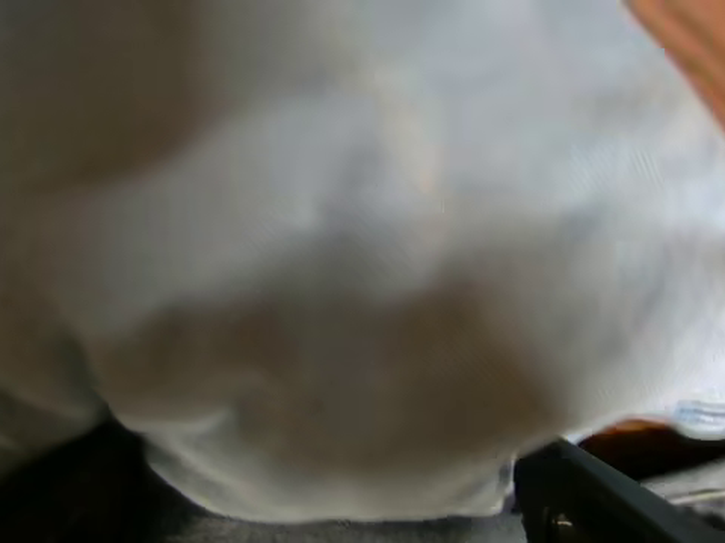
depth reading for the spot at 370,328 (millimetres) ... 82
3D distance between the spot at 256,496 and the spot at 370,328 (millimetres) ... 36
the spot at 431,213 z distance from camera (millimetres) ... 79
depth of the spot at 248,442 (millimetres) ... 81
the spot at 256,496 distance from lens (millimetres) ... 83
